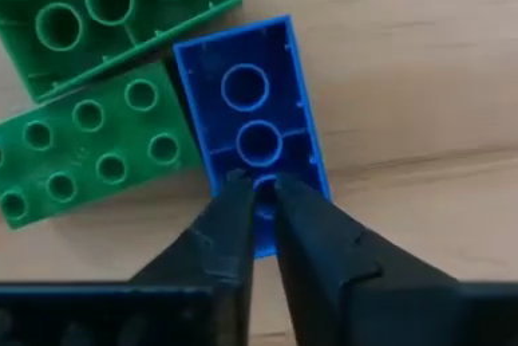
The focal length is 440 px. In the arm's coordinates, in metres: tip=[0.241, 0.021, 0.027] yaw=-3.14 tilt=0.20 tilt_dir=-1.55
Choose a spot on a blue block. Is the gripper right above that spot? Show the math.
Blue block: pixel (264, 172)
Where the gripper would land: (257, 161)
Gap right in the image ≈ 0.000 m
Gap up in the image ≈ 0.004 m
Image right, in the arm's axes = (cos(yaw), sin(yaw)) = (cos(-3.14), sin(-3.14)) = (-1.000, -0.002)
Image up, in the arm's axes = (-sin(yaw), cos(yaw)) = (0.002, -1.000)
Move = gap right · image right + gap up · image up = 0.000 · (-1.000, -0.002) + 0.004 · (0.002, -1.000) = (0.000, -0.004) m
Goal = tip + move = (0.241, 0.021) + (0.000, -0.004) = (0.241, 0.017) m
Length of the move = √(0.000² + (-0.004)²) = 0.004 m
Lined up (within 0.02 m)? 0.004 < 0.02, so yes
